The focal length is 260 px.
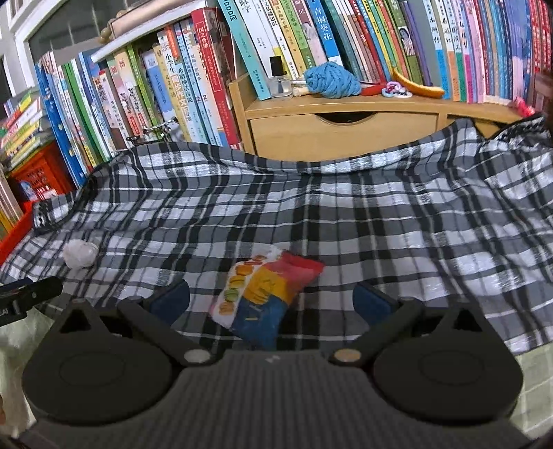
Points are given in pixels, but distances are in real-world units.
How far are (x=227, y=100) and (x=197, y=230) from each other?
6.43 inches

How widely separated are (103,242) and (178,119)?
0.212m

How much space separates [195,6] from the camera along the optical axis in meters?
0.218

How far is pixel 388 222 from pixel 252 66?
0.251m

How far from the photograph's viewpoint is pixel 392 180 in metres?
0.272

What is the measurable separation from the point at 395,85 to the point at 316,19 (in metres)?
0.133

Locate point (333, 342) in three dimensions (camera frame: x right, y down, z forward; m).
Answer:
(0.039, 0.080, 0.152)

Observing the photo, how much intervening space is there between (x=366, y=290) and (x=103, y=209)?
16.12 inches

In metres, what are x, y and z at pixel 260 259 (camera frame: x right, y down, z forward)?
(-0.010, 0.029, 0.188)

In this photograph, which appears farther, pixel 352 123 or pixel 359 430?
pixel 352 123

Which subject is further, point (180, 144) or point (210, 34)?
point (180, 144)

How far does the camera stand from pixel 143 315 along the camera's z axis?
72mm

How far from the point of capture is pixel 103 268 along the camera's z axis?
0.245 meters

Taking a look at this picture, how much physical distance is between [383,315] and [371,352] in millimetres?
36

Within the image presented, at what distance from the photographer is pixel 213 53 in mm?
249

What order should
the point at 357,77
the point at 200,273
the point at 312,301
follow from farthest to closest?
the point at 357,77, the point at 200,273, the point at 312,301

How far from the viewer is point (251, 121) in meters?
0.303

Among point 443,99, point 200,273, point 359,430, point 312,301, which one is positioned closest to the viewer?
point 359,430

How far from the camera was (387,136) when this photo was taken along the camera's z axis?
272 mm

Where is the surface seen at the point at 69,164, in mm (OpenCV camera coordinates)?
(-382, -105, 363)

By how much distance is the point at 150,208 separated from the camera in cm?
32.5

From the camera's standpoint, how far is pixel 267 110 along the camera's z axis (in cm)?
29.3
